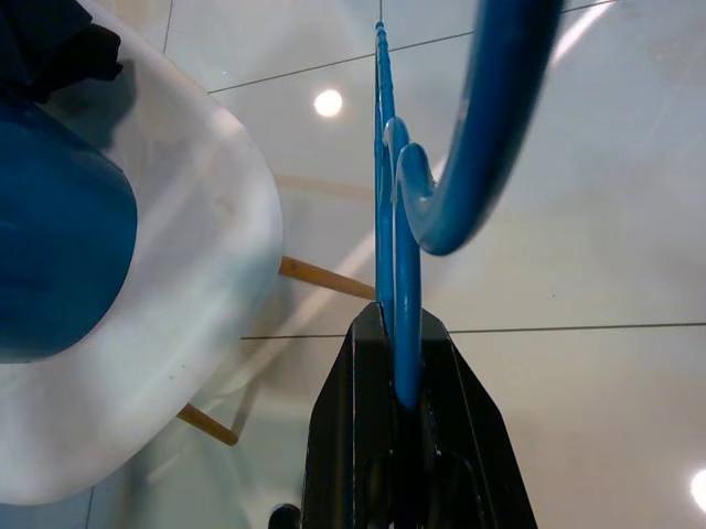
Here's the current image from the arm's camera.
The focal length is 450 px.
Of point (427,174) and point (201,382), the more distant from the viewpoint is point (201,382).
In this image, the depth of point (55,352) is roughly 448mm.
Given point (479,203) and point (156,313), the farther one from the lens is point (156,313).
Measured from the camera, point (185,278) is 433mm away.
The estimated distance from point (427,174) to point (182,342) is 400mm.
